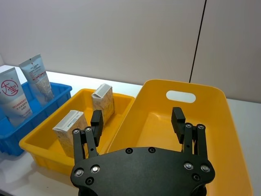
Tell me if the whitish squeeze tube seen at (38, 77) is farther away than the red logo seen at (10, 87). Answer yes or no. yes
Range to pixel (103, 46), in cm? about 64.3 cm
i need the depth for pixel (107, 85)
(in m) about 0.443 m
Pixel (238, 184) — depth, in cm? about 24.0 cm
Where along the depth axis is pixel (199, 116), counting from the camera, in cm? about 47.6 cm
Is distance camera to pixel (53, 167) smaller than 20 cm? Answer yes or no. no
